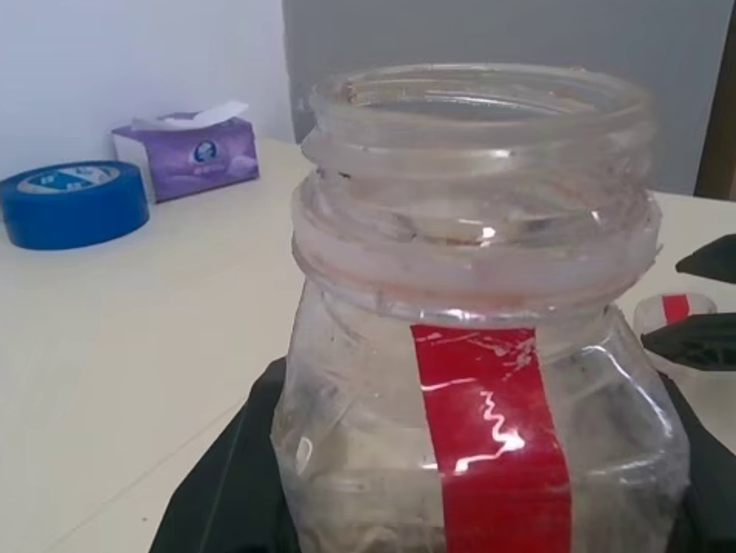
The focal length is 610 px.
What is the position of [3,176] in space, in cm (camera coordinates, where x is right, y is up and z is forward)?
(-33.5, 9.2, 57.7)

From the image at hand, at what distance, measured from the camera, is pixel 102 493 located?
262mm

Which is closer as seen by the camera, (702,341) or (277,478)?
(277,478)

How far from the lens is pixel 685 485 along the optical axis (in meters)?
0.061

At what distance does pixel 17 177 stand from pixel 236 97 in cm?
29.2

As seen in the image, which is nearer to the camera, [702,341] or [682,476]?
[682,476]

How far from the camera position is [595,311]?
63mm

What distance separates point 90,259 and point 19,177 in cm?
13.4

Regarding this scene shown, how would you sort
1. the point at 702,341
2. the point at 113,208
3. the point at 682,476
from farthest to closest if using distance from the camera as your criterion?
the point at 113,208 > the point at 702,341 > the point at 682,476

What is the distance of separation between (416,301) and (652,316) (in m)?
0.260

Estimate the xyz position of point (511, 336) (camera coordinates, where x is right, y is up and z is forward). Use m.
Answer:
(0.015, -0.006, 0.063)

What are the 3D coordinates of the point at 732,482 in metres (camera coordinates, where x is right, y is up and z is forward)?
(0.040, -0.022, 0.063)

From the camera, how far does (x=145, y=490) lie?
26.2cm

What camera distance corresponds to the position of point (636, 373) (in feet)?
0.217

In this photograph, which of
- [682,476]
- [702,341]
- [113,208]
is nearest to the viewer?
[682,476]

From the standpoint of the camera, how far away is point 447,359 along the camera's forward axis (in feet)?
0.205

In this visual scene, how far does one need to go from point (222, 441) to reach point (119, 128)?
25.63 inches

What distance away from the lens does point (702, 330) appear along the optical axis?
247mm

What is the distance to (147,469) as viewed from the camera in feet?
0.899

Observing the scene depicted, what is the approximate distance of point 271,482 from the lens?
2.51 inches

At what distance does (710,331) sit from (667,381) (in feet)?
0.641

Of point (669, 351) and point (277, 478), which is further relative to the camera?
point (669, 351)
